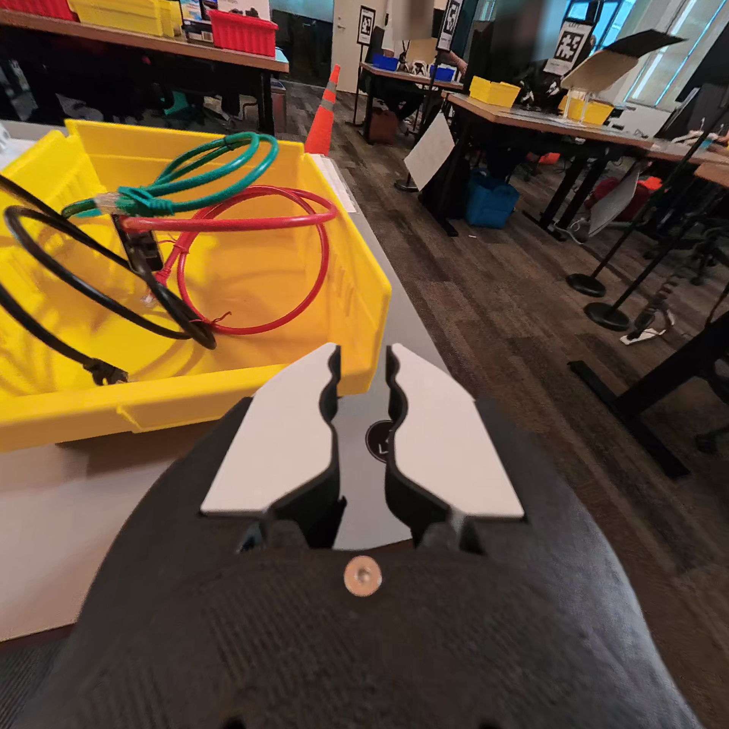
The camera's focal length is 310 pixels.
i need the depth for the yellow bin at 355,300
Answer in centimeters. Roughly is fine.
Estimated at 22 cm.
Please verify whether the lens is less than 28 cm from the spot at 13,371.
yes
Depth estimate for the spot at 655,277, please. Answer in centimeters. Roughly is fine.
235 cm or so.
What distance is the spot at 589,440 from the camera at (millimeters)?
About 1167 mm from the camera.
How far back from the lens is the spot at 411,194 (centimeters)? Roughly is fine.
The camera is 275 cm from the spot at 411,194.
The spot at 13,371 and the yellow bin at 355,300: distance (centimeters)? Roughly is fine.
approx 20 cm
